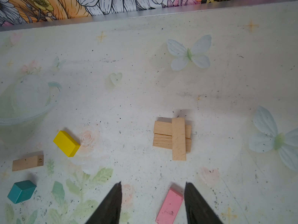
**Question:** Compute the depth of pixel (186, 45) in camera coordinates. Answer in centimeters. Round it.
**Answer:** The camera is 31 centimeters from pixel (186, 45).

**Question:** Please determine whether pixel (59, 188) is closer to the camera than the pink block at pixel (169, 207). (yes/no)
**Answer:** no

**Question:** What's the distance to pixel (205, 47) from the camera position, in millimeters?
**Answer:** Roughly 296 millimeters.

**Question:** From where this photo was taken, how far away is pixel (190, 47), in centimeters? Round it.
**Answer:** Pixel (190, 47) sits about 30 centimeters away.

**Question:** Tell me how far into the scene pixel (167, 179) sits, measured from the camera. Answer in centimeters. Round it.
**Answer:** About 24 centimeters.

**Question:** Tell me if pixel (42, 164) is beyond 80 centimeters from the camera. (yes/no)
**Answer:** no

